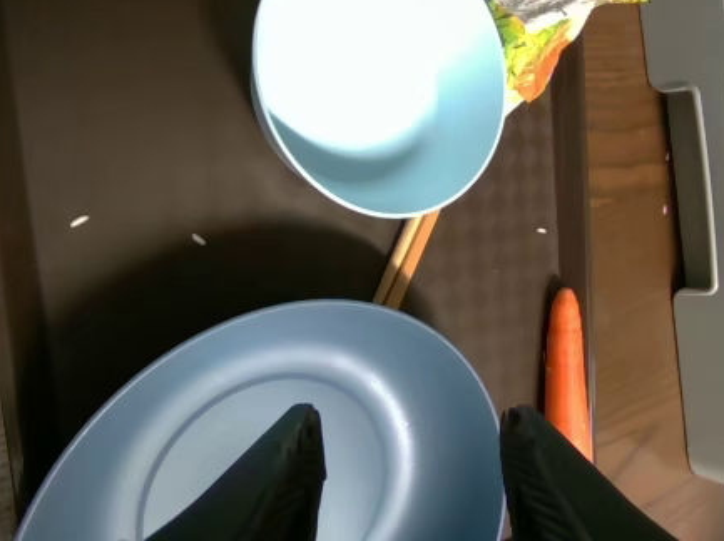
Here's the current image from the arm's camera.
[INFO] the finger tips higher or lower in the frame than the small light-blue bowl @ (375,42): lower
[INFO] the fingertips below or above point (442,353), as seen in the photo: below
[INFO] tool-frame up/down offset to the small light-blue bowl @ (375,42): 4.3 cm up
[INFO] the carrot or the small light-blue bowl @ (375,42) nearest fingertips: the small light-blue bowl
